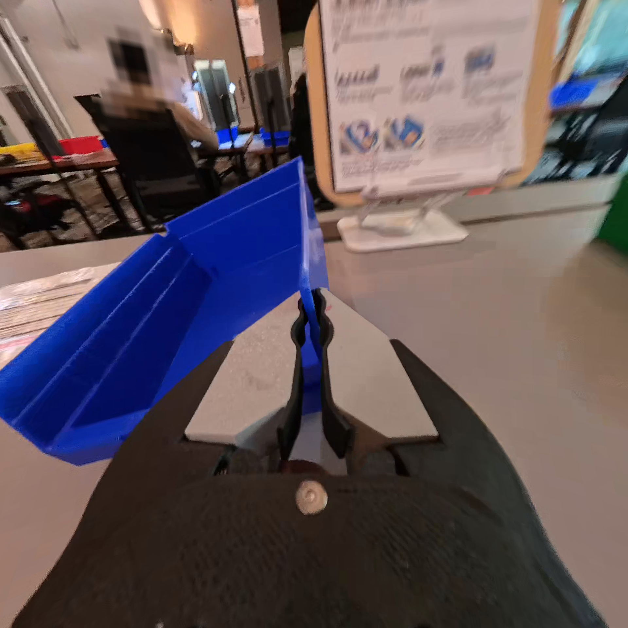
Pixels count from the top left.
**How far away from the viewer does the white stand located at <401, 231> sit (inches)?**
20.3 inches

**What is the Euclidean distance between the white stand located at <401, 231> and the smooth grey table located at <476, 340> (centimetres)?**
28.9 centimetres

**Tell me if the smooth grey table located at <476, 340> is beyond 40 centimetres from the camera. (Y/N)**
N

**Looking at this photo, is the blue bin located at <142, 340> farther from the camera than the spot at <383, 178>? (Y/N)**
N

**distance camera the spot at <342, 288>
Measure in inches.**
15.7 inches

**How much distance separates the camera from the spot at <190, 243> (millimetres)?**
374 millimetres

